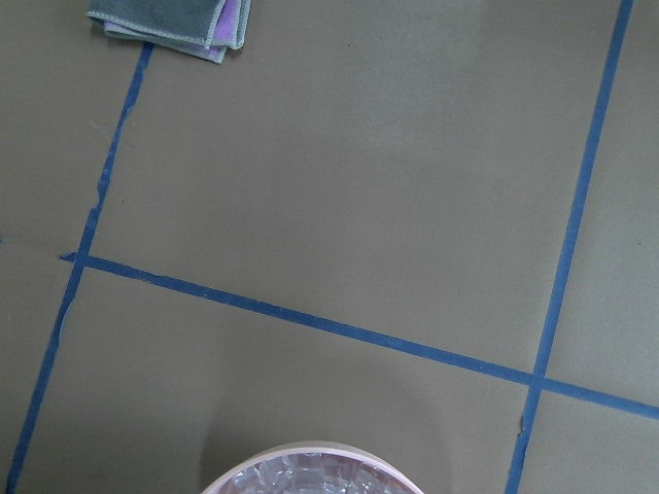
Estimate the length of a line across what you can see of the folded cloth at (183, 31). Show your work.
Real size ≈ 12.4 cm
Edges: (104, 31), (245, 31)
Size in the image = 245 − 104 = 141 px
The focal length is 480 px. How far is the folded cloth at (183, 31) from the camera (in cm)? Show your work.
Depth = focal length × real size ÷ size in the image = 480 × 12.4 ÷ 141 = 42.2 cm
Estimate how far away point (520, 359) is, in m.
0.399
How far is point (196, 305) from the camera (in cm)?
41.0
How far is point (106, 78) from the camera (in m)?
0.428
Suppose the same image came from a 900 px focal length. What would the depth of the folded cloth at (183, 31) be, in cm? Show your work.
Depth = focal length × real size ÷ size in the image = 900 × 12.4 ÷ 141 = 79.1 cm
